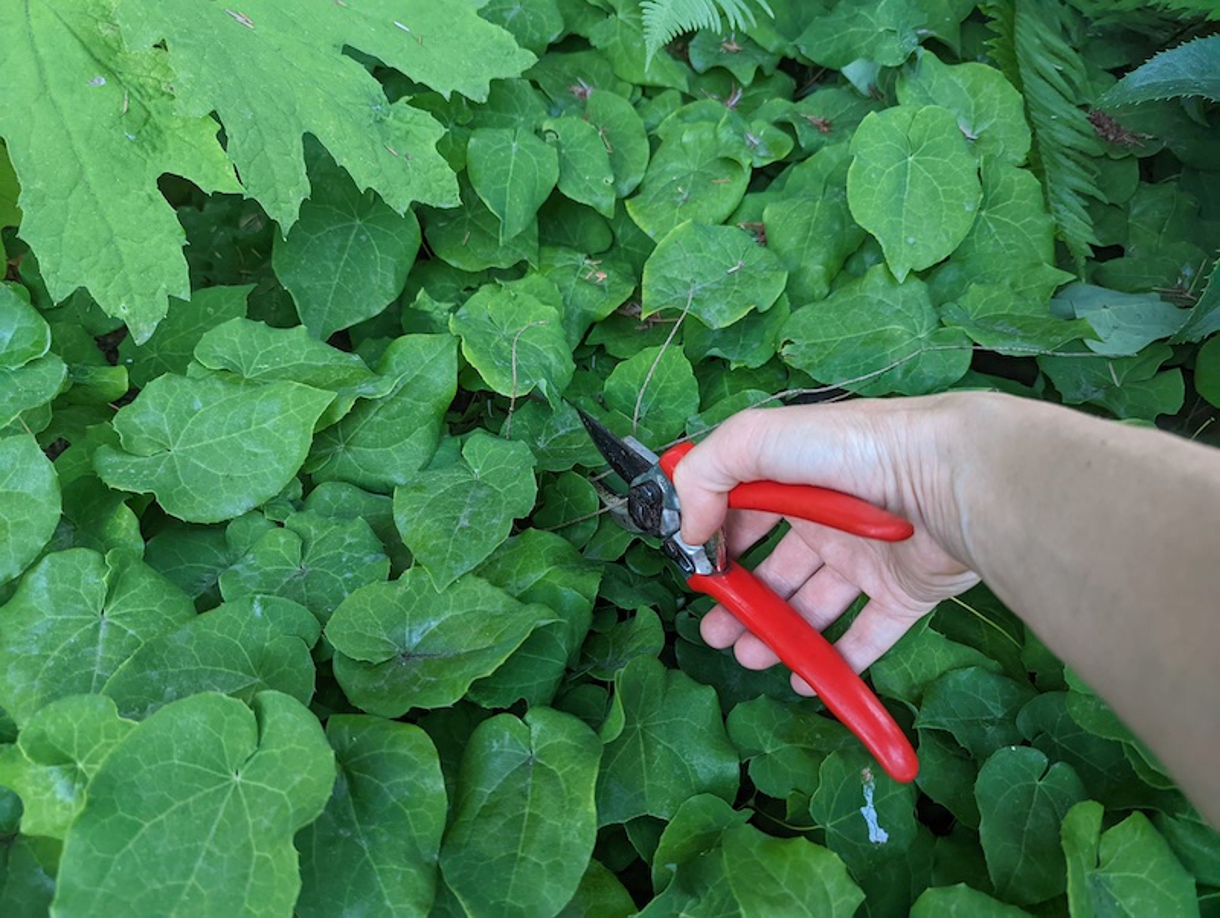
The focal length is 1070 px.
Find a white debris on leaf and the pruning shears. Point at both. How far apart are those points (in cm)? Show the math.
White debris on leaf: at (871, 810), depth ≈ 46.8 cm
Pruning shears: at (757, 595), depth ≈ 49.3 cm
Offset in the image plane ≈ 10.2 cm
Depth offset = 49.3 - 46.8 = 2.5 cm
Distance = √(offset in the image plane² + depth offset²) = √(10.2² + 2.5²) = 10.5 cm
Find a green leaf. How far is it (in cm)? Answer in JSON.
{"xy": [197, 793], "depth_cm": 40.4}
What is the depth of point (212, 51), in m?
0.519
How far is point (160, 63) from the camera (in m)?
0.522
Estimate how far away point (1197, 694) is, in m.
0.303
